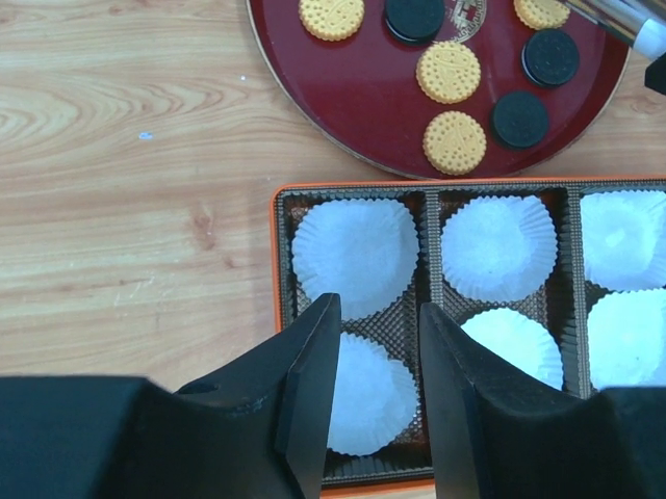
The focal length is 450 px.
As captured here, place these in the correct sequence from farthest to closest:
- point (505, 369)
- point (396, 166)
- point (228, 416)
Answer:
point (396, 166) > point (505, 369) > point (228, 416)

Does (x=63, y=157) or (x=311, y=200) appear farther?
(x=63, y=157)

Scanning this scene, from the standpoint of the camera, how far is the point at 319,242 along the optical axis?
1.066 feet

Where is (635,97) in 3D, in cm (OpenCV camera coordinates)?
(25.6, -13.0, 35.4)

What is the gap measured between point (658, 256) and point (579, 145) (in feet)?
0.362

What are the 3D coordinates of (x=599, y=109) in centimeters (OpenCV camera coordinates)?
(20.6, -10.9, 32.7)

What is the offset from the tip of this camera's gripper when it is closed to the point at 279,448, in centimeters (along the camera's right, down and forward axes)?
(-2.3, 1.0, -7.9)

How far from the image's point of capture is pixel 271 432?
0.212 ft

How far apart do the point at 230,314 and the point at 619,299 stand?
11.67 inches

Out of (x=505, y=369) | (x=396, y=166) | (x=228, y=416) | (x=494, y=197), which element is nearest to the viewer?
(x=228, y=416)

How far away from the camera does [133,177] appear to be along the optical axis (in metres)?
0.341

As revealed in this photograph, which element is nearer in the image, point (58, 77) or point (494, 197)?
point (494, 197)

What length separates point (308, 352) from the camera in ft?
0.317

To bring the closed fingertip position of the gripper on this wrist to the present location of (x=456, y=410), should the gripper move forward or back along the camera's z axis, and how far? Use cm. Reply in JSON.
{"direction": "back", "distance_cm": 7.1}

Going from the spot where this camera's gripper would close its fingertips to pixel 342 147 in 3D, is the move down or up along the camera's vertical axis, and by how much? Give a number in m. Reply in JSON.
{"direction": "up", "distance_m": 0.094}

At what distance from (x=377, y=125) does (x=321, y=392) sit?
26.9cm

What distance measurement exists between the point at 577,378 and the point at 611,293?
0.075 m

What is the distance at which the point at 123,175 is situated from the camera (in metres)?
0.341

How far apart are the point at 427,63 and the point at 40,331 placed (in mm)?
340

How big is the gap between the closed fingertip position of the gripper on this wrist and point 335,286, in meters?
0.177

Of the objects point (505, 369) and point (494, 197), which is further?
point (494, 197)

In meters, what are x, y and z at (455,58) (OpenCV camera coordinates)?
(0.094, -0.146, 0.336)

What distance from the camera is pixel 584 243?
33.8 centimetres

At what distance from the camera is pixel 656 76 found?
0.239m

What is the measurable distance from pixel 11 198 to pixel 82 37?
0.125 meters

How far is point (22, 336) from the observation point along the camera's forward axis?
0.334 m

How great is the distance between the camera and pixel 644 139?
13.88 inches
